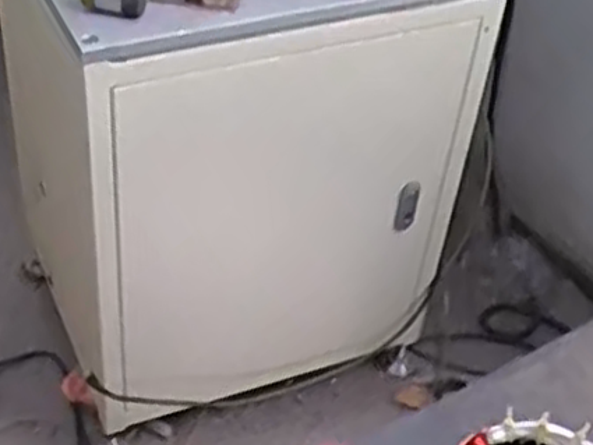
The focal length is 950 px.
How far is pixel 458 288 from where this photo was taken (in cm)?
175.3

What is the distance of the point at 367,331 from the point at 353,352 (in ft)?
0.144

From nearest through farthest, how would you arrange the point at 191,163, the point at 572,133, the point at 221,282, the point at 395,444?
the point at 395,444, the point at 191,163, the point at 221,282, the point at 572,133

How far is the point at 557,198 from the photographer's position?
1850 mm

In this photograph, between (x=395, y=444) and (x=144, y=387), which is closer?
(x=395, y=444)

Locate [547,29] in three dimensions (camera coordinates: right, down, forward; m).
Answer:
(0.452, -0.349, 1.783)

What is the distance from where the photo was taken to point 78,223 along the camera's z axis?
149.0 centimetres

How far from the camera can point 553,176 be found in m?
1.847

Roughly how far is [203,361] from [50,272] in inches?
14.09

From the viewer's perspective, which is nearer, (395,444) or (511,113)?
(395,444)

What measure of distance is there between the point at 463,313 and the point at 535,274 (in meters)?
0.159

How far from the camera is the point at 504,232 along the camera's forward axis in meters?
1.838

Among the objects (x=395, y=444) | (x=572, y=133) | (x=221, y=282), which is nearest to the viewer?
(x=395, y=444)

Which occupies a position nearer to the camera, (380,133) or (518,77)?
(380,133)

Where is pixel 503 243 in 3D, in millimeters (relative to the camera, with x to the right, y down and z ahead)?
(375, 39, 1794)

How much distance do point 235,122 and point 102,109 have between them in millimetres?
189

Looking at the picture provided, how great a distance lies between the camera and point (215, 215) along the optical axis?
1.252 metres

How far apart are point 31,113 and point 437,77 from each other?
1.919ft

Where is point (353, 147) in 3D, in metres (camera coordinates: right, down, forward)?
(0.074, -0.100, 1.274)

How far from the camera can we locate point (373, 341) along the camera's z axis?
1516 mm

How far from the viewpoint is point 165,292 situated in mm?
1303

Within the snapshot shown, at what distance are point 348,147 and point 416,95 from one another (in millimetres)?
109

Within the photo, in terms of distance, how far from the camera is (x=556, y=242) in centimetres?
186.8
